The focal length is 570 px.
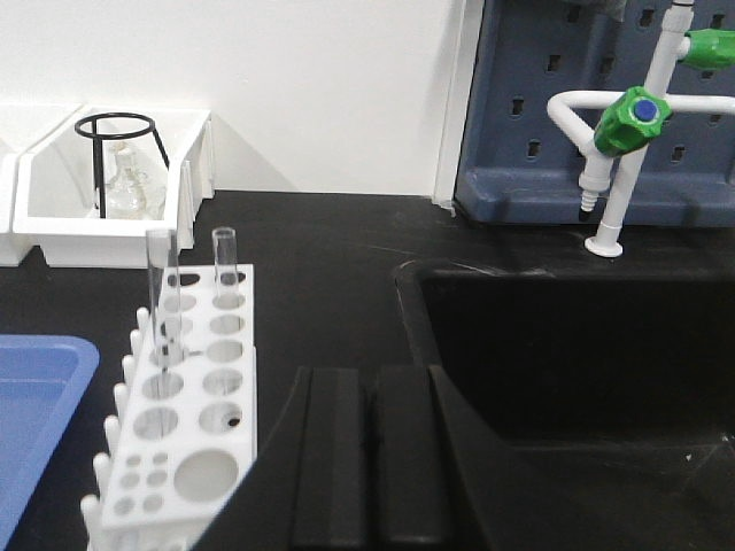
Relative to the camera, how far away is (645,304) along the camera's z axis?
0.696m

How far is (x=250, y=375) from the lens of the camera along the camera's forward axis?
0.354 meters

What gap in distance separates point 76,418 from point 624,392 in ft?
2.155

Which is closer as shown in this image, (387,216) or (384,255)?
(384,255)

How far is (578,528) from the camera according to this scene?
0.220ft

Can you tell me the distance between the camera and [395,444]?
0.303ft

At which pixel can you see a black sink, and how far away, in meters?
(574,357), 0.727 meters

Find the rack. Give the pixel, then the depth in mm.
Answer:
(188, 396), 336 mm

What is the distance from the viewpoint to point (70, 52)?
70.1 centimetres

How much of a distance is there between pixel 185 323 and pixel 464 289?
14.17 inches

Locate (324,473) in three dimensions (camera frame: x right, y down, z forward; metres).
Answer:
(-0.006, 0.031, 0.083)

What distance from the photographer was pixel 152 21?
0.690 metres

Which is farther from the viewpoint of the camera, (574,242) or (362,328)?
(574,242)

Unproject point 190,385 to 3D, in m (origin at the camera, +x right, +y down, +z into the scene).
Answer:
(-0.106, 0.076, 0.343)

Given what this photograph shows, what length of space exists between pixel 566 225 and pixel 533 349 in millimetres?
177

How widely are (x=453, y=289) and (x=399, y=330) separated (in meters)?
0.124

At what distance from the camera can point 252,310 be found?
16.21 inches

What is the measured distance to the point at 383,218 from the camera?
0.766 meters

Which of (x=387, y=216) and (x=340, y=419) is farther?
(x=387, y=216)
